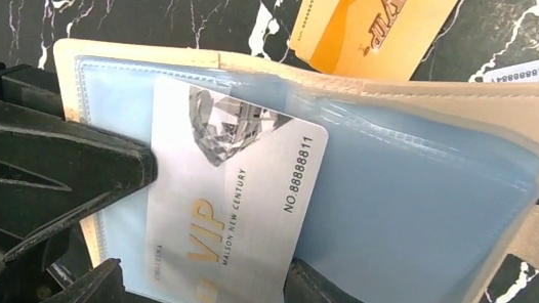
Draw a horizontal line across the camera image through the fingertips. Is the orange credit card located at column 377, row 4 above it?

Yes.

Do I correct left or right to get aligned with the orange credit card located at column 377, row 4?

Hmm, right.

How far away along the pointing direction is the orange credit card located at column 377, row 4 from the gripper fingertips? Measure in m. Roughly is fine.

0.14 m ahead.

